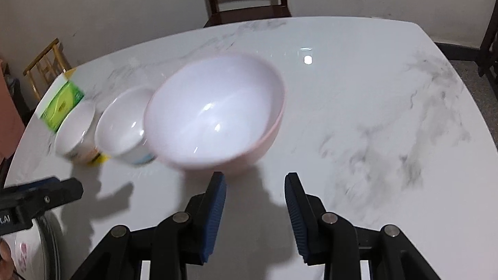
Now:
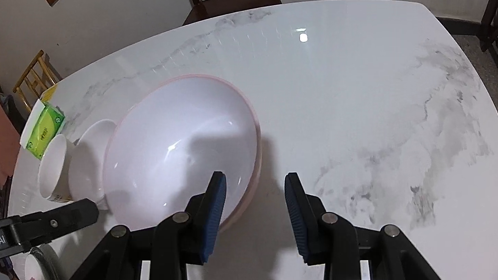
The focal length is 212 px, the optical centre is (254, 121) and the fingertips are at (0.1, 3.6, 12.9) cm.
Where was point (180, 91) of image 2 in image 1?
[217, 64]
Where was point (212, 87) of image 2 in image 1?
[244, 63]
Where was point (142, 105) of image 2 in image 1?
[183, 72]
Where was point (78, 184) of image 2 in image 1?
[106, 139]
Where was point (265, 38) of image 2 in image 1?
[280, 43]
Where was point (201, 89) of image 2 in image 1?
[236, 65]
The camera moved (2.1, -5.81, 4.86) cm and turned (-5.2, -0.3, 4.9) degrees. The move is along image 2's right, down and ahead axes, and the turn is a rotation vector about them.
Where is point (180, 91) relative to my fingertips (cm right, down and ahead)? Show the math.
Same point in image 1: (217, 64)
Lens distortion: small
Corrected for the turn = (217, 64) rotated by (5.2, 0.3, -4.9) degrees = (211, 46)
Parallax in y = 46 - 91 = -45 px
Pixels from centre = 46 - 121 = -75 px
Depth = (focal length * move down - pixels from centre * move ahead) / parallax = (212 * (-5.81) - (-75) * 4.86) / (-45) = (-1231.72 - (-364.5)) / (-45) = -867.22 / (-45) = 19.3 cm
Right of the camera ~ -7.0 cm
Down from the camera ~ -2.9 cm
Offset = (right, down, depth) - fingertips = (-7.0, -2.9, 19.3) - (0.1, 3.6, 12.9) = (-7.1, -6.5, 6.4) cm
Between the fingers? no
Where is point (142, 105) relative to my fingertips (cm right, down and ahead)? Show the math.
Same point in image 1: (183, 72)
Lens distortion: large, but it mostly cancels out here
Corrected for the turn = (183, 72) rotated by (5.2, 0.3, -4.9) degrees = (178, 58)
Parallax in y = 58 - 105 = -47 px
Pixels from centre = 58 - 121 = -63 px
Depth = (focal length * move down - pixels from centre * move ahead) / parallax = (212 * (-5.81) - (-63) * 4.86) / (-47) = (-1231.72 - (-306.18)) / (-47) = -925.54 / (-47) = 19.7 cm
Right of the camera ~ -11.6 cm
Down from the camera ~ -1.6 cm
Offset = (right, down, depth) - fingertips = (-11.6, -1.6, 19.7) - (0.1, 3.6, 12.9) = (-11.7, -5.2, 6.8) cm
Between the fingers? no
